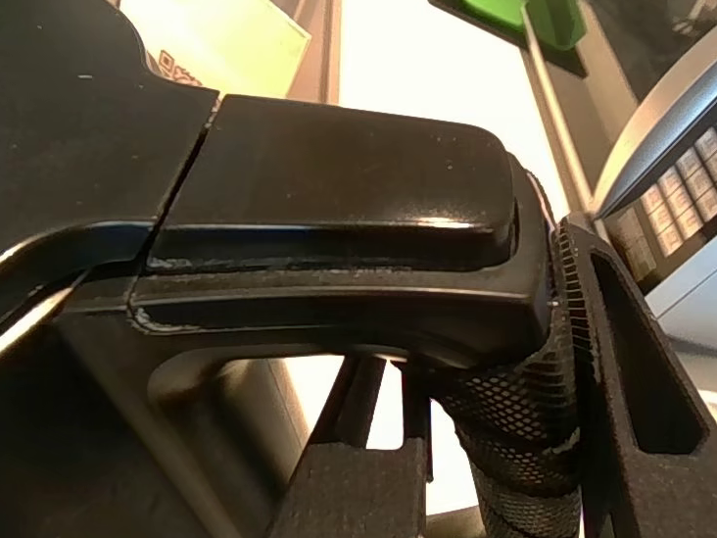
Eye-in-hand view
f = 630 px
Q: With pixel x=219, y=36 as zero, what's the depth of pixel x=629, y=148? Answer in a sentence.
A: The difference in camera distance, pixel x=629, y=148 minus pixel x=219, y=36, is 171 mm.
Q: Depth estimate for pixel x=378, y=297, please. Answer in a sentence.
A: The picture puts pixel x=378, y=297 at a depth of 80 mm.
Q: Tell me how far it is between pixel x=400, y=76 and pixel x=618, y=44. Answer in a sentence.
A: Taking depth into account, pixel x=400, y=76 and pixel x=618, y=44 are 213 mm apart.
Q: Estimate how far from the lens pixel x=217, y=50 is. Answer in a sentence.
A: Measured from the camera, pixel x=217, y=50 is 318 mm away.
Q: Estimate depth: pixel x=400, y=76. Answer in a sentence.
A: The scene depth at pixel x=400, y=76 is 621 mm.
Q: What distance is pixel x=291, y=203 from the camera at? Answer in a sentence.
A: The z-distance from the camera to pixel x=291, y=203 is 80 mm.
